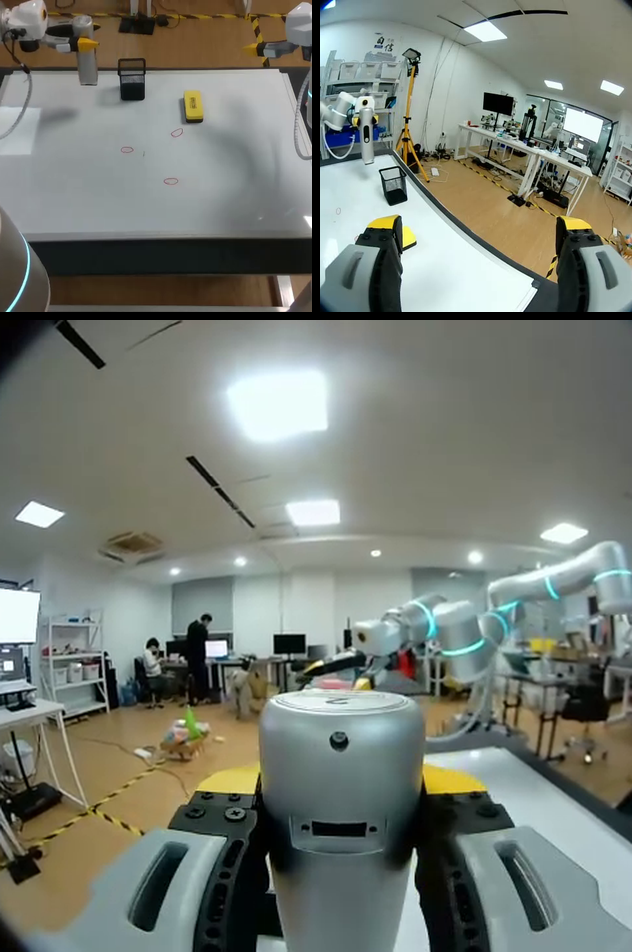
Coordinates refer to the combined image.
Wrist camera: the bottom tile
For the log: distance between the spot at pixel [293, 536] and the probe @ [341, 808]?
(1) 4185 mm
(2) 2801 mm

1

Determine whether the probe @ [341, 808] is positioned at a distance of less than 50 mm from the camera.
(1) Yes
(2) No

2

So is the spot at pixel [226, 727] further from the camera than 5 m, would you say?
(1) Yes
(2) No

2

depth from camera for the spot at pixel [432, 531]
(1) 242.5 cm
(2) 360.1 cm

2

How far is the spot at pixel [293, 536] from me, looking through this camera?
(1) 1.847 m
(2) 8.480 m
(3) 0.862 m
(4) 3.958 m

4

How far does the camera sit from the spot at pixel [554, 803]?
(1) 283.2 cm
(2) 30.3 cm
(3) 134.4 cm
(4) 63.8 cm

2

